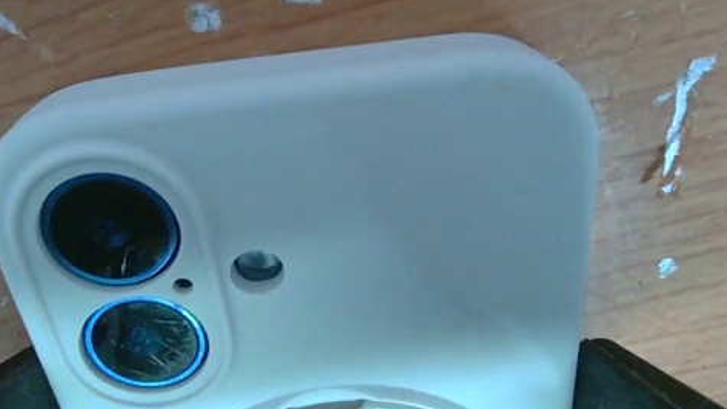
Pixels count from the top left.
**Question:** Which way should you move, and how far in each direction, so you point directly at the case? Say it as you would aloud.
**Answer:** right: one centimetre, then up: four centimetres

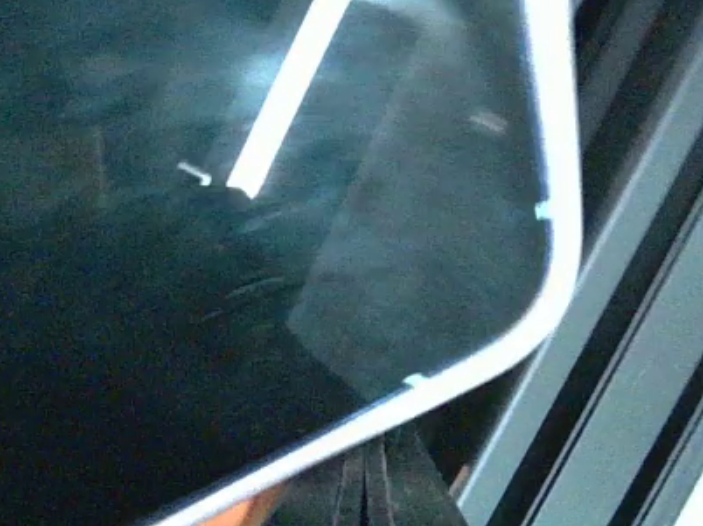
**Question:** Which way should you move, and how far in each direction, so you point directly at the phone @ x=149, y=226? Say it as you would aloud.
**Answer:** left: three centimetres, then up: three centimetres

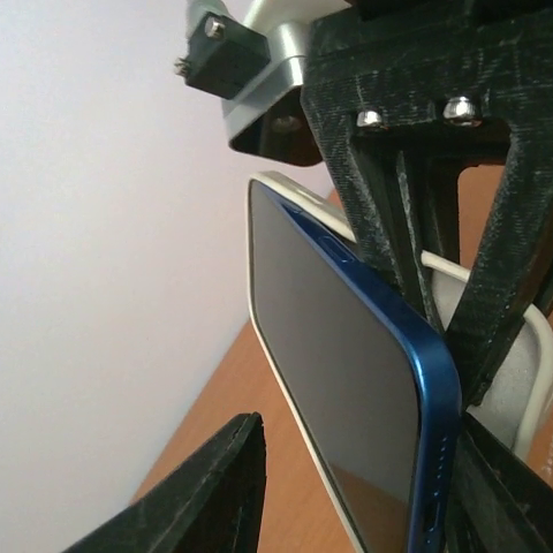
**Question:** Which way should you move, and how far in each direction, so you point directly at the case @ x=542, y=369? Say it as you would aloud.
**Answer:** right: four centimetres, then up: two centimetres

